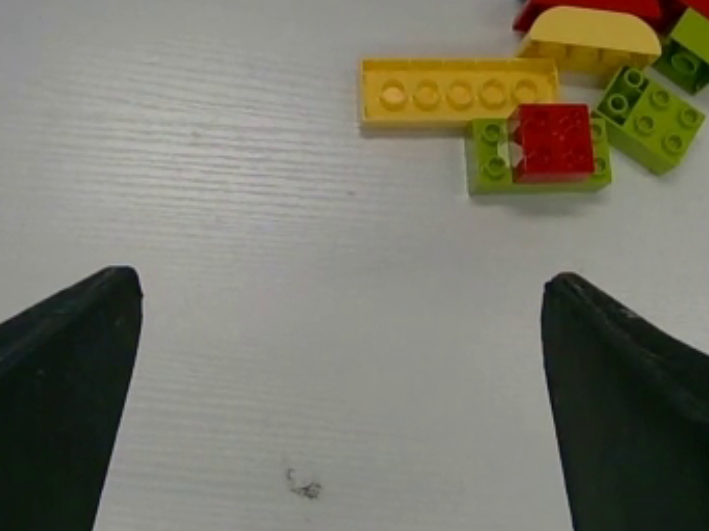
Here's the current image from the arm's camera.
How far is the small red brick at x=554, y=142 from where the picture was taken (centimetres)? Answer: 34.7 cm
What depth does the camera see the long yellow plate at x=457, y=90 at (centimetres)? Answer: 37.8 cm
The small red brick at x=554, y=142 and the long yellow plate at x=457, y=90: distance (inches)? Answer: 2.2 in
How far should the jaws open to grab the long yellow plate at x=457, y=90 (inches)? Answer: 1.3 in
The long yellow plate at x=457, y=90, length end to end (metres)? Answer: 0.095 m
